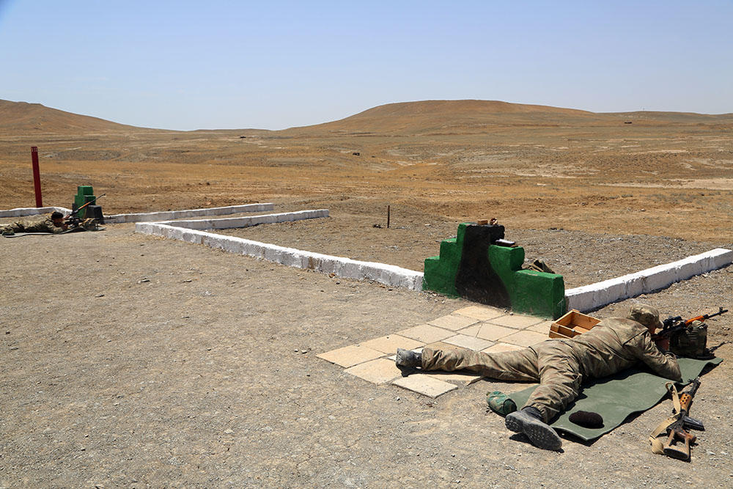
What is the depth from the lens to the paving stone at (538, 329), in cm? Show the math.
Edges: (526, 328), (549, 328)
Real size across the view ≈ 23.4 cm
Apparent size = 549 − 526 = 23 px
Focal length ≈ 610 px
Distance = focal length × real size / apparent size = 610 × 23.4 / 23 = 620.6 cm
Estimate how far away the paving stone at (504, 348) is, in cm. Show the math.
Edges: (482, 351), (522, 346)
Real size across the view ≈ 36.3 cm
Apparent size = √((522 − 482)² + (351 − 346)²) = 40 px
Distance = focal length × real size / apparent size = 610 × 36.3 / 40 = 553.6 cm
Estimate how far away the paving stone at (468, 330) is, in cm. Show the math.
Edges: (459, 333), (483, 323)
Real size across the view ≈ 26.1 cm
Apparent size = √((483 − 459)² + (333 − 323)²) = 26 px
Distance = focal length × real size / apparent size = 610 × 26.1 / 26 = 612.3 cm
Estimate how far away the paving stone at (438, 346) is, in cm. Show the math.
Edges: (424, 345), (458, 346)
Real size across the view ≈ 31.2 cm
Apparent size = √((458 − 424)² + (346 − 345)²) = 34 px
Distance = focal length × real size / apparent size = 610 × 31.2 / 34 = 559.8 cm
